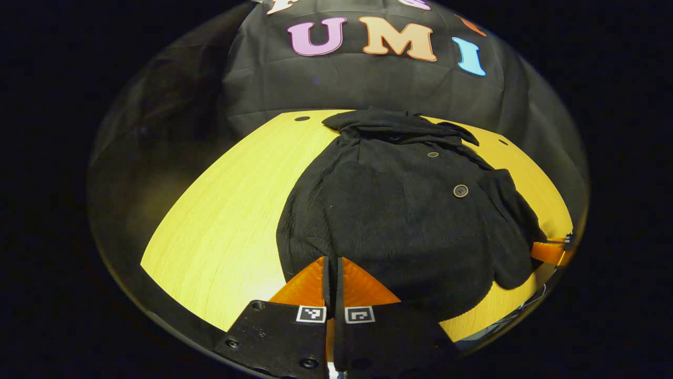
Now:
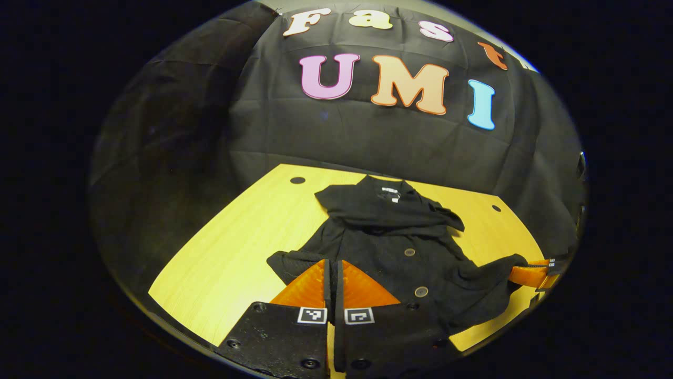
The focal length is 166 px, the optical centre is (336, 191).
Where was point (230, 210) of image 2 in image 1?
[237, 147]
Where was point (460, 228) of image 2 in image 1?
[475, 143]
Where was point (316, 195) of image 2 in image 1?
[324, 121]
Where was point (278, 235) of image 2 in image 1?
[292, 151]
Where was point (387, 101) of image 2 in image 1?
[379, 51]
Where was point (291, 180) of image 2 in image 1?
[295, 119]
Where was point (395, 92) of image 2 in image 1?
[385, 44]
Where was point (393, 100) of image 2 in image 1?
[384, 49]
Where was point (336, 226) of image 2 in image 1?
[351, 137]
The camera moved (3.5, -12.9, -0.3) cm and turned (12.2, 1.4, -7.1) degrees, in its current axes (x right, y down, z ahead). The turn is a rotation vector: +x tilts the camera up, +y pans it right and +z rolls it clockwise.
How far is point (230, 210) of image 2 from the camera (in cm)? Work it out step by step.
Same point in image 1: (237, 147)
Lens distortion: too large to triangulate
Depth by eye ≈ 35.2 cm
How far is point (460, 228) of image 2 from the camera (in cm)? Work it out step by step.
Same point in image 1: (475, 143)
Lens distortion: too large to triangulate
Depth by eye ≈ 31.8 cm
